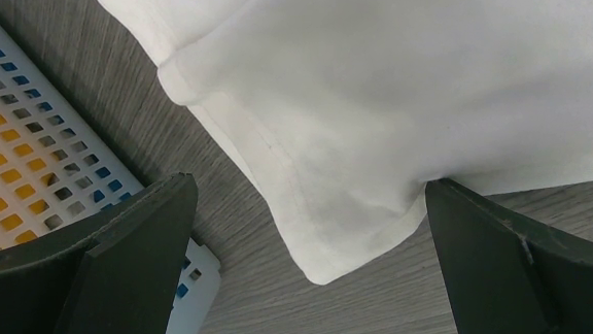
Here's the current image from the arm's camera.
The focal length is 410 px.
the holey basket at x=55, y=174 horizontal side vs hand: left
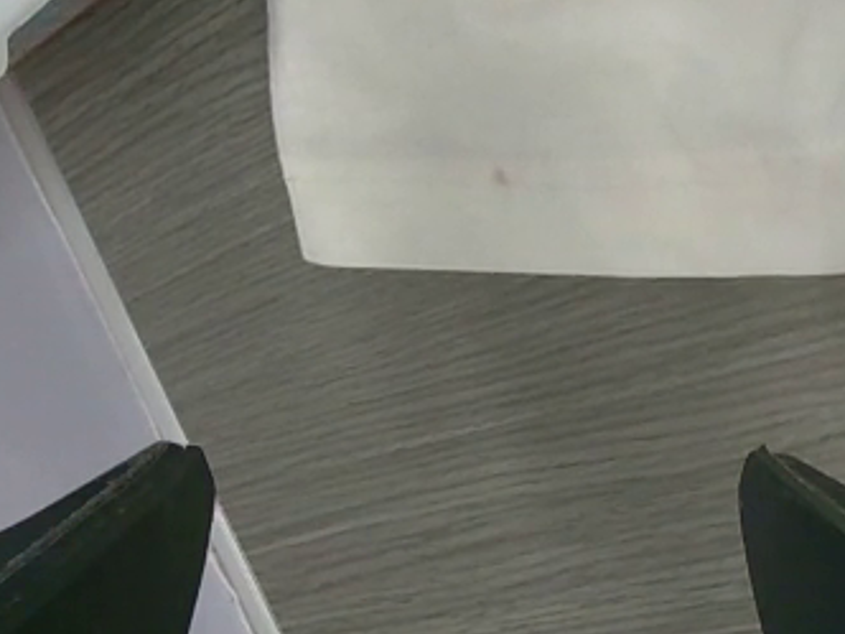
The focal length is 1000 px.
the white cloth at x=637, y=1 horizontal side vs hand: right
